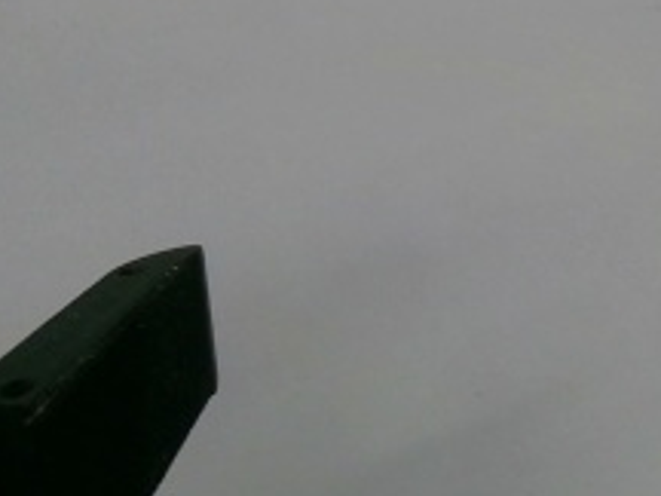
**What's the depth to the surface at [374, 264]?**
21.0 centimeters

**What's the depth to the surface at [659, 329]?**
18.7 centimeters

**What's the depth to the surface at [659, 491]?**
15.5 centimeters

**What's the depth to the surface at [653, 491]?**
15.5 centimeters

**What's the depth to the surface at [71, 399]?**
7.0 centimeters

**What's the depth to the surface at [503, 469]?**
16.2 centimeters

